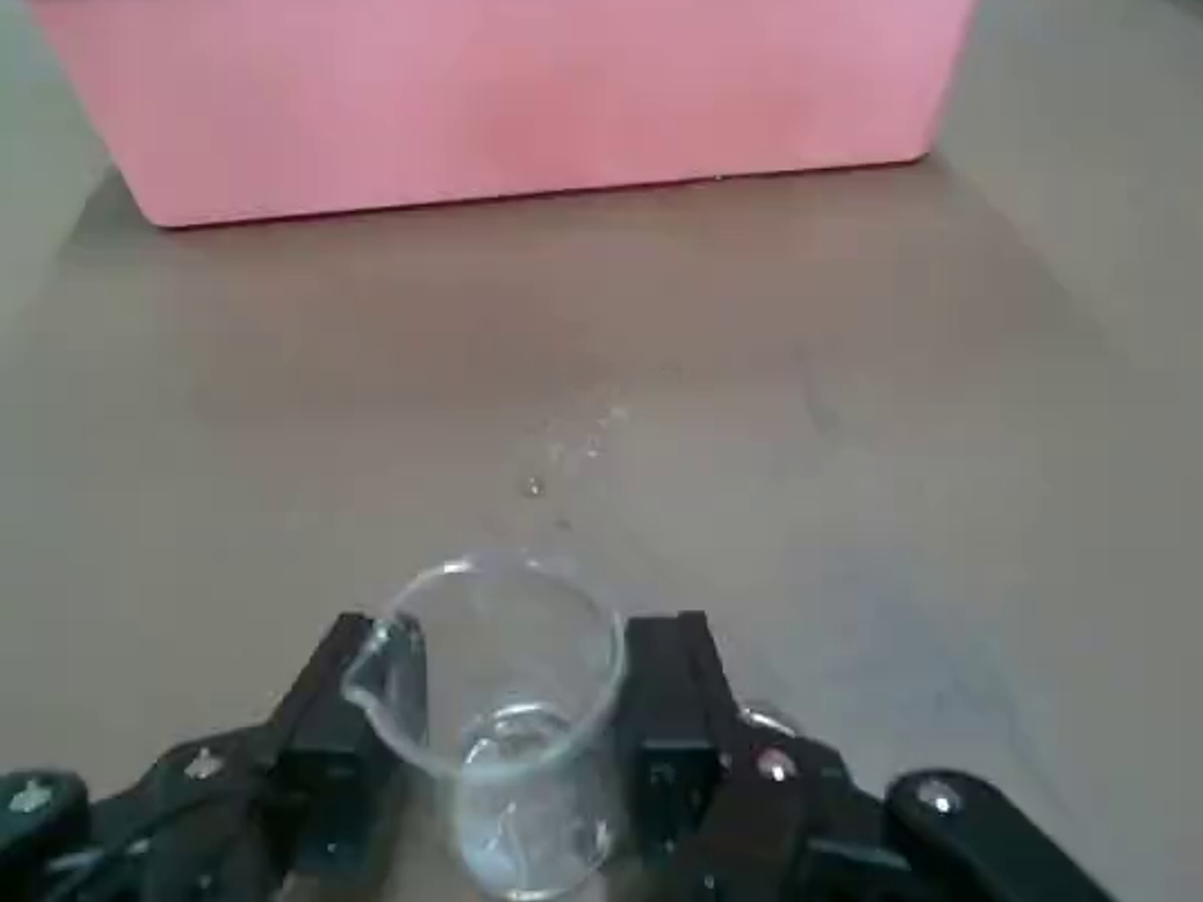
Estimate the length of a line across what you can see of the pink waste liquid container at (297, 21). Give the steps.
True span ≈ 29.9 cm
Edge pixels: (43, 28), (966, 28)
Span in the image = 966 − 43 = 923 px
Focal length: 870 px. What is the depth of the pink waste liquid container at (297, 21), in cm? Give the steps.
Depth = focal length × true span / span in the image = 870 × 29.9 / 923 = 28.2 cm
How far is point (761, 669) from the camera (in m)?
0.176
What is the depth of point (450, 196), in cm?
32.3
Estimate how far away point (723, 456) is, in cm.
22.1
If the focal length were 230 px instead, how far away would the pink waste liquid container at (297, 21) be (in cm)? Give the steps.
Depth = focal length × true span / span in the image = 230 × 29.9 / 923 = 7.5 cm
